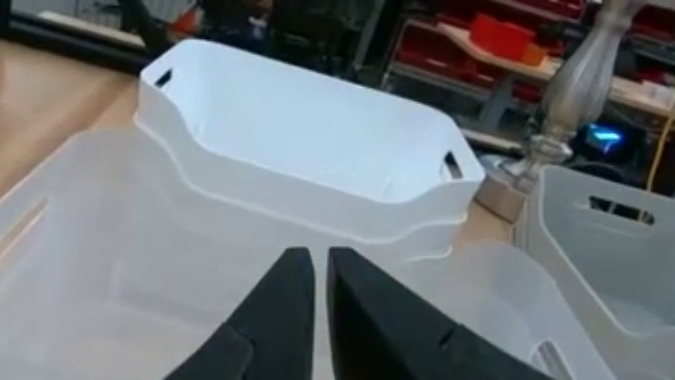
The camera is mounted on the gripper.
the spot at pixel x=187, y=12 depth from viewpoint ... 296 cm.
viewer distance to the spot at pixel x=331, y=6 ... 47 cm.
estimated 3D distance, the spot at pixel x=331, y=6 to the spot at pixel x=615, y=254 ... 27 cm.
farther target (the spot at pixel x=670, y=113, the spot at pixel x=482, y=330) ... The spot at pixel x=670, y=113.
closest to lens, the spot at pixel x=78, y=44 or the spot at pixel x=666, y=345 ... The spot at pixel x=666, y=345.
distance camera to the spot at pixel x=615, y=254 ... 44 cm.
true distance the spot at pixel x=78, y=44 to the spot at pixel x=670, y=113 ... 256 cm.
measured distance the spot at pixel x=482, y=330 to the spot at pixel x=187, y=12 ... 297 cm.
